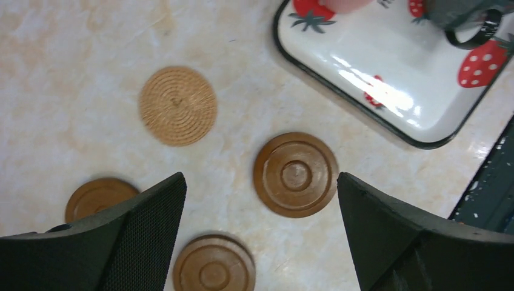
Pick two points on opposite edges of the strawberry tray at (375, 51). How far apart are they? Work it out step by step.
Physical span: about 26.0 cm
Edges: (280, 52), (490, 84)
Span in pixels = sqrt((490 - 280)^2 + (84 - 52)^2) = 212 px
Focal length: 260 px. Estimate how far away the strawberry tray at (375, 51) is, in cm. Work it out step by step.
Depth = focal length * physical span / span in pixels = 260 * 26.0 / 212 = 31.9 cm
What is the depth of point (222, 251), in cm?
33.8
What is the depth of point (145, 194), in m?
0.11
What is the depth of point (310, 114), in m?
0.34
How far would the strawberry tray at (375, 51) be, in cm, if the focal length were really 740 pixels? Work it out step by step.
Depth = focal length * physical span / span in pixels = 740 * 26.0 / 212 = 90.8 cm
